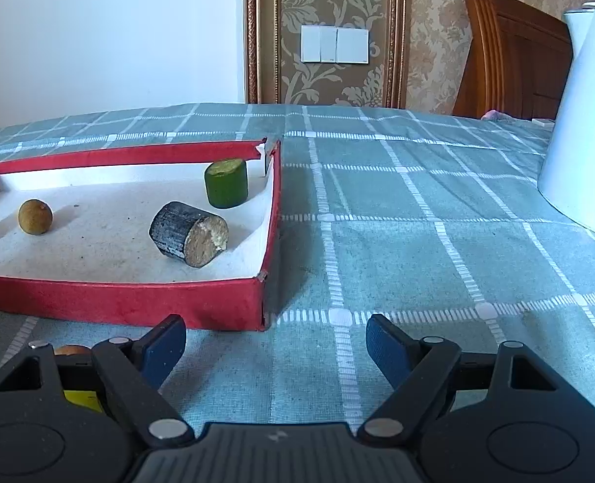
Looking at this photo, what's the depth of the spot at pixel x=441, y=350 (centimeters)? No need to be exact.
9

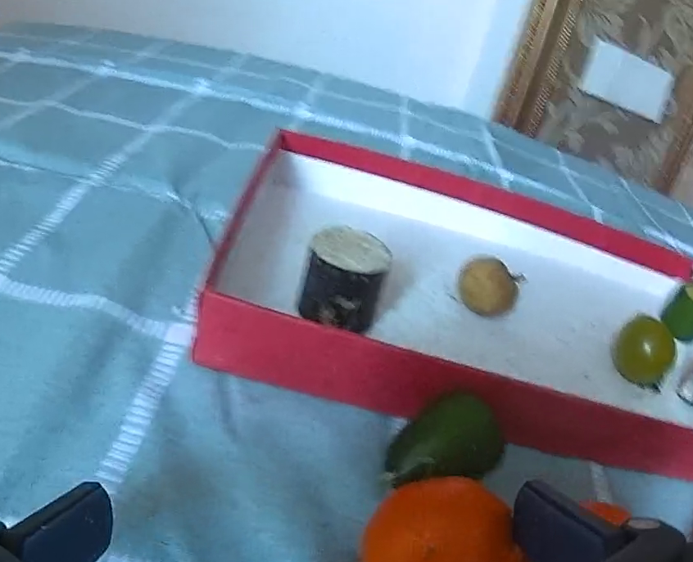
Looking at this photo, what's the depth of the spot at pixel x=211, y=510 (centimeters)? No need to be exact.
17

